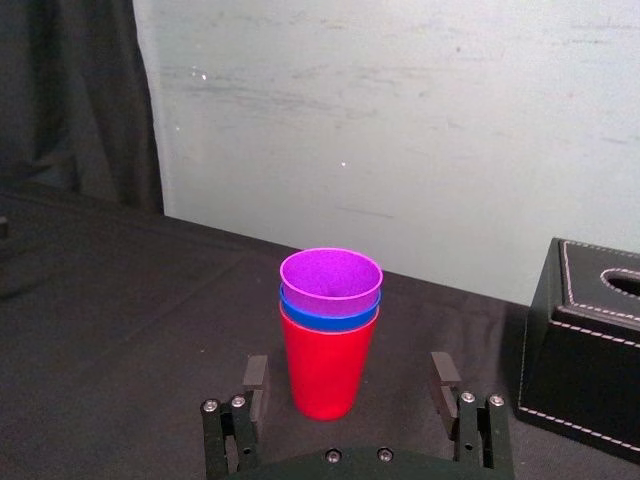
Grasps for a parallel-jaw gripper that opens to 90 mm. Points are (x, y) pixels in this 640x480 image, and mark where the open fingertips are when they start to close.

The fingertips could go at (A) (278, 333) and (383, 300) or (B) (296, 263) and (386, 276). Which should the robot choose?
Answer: A

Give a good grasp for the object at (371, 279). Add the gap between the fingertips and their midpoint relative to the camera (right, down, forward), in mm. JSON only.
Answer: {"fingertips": [[265, 302], [393, 310]], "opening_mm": 84, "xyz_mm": [3, 40, 260]}

